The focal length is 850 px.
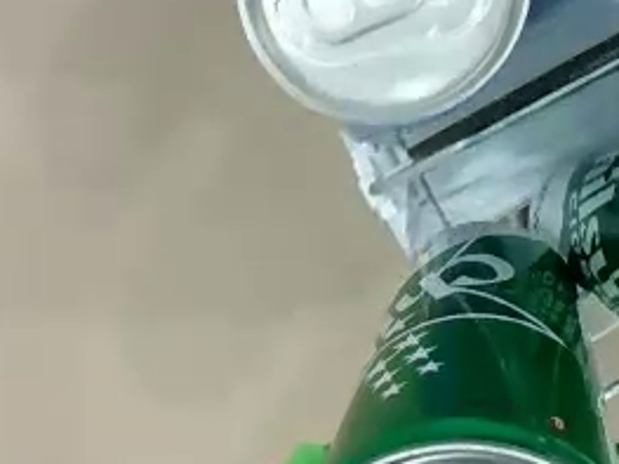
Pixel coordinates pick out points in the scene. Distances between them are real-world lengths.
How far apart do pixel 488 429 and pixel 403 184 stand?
18.7 cm

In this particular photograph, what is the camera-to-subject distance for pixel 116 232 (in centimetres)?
30.5

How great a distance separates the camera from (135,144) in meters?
0.300

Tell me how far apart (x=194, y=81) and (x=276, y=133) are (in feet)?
0.114

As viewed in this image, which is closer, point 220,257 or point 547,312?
point 547,312

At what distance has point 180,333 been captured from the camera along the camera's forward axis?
306 millimetres

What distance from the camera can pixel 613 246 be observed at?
19.6 cm

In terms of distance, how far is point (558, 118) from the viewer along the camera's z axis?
27.7cm

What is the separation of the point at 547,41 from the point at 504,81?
0.80 inches

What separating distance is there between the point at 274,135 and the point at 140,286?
7.3 cm

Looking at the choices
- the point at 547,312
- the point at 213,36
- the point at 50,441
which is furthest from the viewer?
the point at 50,441

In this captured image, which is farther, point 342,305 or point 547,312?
point 342,305

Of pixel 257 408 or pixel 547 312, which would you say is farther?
pixel 257 408

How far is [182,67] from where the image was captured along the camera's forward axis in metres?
0.295

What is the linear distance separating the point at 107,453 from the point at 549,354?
0.227 metres

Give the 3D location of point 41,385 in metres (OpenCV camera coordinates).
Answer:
(-0.105, 0.058, 0.315)

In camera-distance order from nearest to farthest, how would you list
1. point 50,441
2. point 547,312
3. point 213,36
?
point 547,312, point 213,36, point 50,441

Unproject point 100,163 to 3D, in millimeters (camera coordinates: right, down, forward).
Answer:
(-77, -25, 303)

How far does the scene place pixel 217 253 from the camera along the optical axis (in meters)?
0.301

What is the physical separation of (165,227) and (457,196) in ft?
0.340

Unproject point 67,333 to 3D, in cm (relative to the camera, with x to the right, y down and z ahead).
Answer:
(-9.2, 3.7, 31.1)

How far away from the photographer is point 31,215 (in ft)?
1.010

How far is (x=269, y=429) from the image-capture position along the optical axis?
30.6 cm
